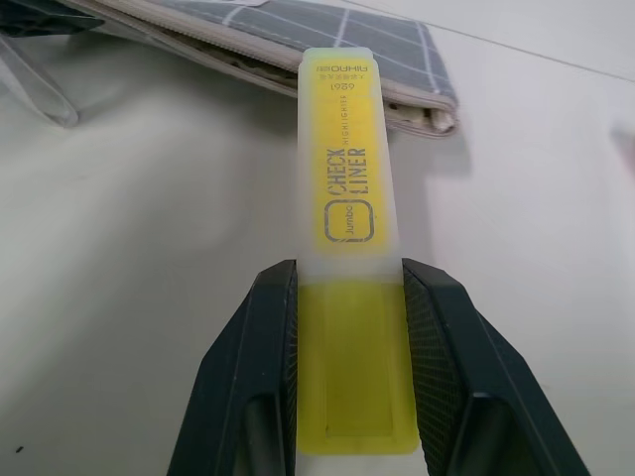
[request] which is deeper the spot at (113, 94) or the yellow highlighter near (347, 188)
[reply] the spot at (113, 94)
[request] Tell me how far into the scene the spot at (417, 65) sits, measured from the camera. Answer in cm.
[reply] 16.3 centimeters
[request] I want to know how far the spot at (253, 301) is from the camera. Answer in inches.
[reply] 2.9 inches
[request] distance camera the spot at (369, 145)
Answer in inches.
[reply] 4.1 inches
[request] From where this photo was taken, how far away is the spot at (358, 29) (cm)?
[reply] 17.2 centimeters
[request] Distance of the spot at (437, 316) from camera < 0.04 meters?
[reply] no
